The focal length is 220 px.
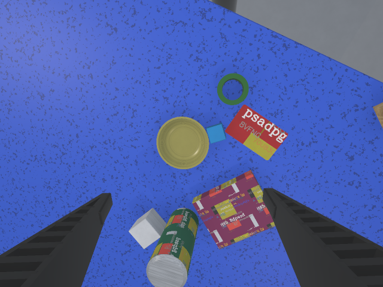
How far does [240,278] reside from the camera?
0.41 m

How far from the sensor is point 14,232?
46.7 cm

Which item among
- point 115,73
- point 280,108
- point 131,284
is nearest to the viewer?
point 280,108

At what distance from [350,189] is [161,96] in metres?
0.34

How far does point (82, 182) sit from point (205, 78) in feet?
0.97

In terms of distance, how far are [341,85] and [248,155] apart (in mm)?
170

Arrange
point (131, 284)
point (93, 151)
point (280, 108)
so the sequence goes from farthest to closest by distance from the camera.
point (131, 284)
point (93, 151)
point (280, 108)

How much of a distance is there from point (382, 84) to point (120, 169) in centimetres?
43.5

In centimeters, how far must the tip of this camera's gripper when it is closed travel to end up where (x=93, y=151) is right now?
34.6

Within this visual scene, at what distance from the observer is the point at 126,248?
43.3 cm

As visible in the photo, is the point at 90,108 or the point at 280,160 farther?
the point at 90,108

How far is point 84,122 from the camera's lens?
0.40 meters

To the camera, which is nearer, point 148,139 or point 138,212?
point 148,139

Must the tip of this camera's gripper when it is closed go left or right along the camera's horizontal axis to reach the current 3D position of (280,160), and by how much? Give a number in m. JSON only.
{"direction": "right", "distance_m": 0.146}

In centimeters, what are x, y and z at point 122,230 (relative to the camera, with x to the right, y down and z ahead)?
(-13.3, 16.8, 42.8)

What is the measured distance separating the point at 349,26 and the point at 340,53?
12.5cm

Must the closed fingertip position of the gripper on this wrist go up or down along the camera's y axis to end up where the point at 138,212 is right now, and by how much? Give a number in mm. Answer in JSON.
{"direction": "down", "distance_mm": 102}

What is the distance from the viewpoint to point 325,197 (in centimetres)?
36.1

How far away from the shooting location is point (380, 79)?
111.4 cm

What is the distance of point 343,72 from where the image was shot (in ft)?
1.07

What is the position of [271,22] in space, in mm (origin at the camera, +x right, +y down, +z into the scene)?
(410, -622, 1140)

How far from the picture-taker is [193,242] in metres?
0.33

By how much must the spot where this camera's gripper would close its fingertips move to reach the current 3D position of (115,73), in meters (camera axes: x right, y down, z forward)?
(-0.126, -0.144, 0.265)

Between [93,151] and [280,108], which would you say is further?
[93,151]

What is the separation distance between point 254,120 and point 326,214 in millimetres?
198

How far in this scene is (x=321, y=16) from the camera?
110.3cm

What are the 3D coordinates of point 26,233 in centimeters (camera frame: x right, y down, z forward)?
(-34.4, 18.8, 46.3)
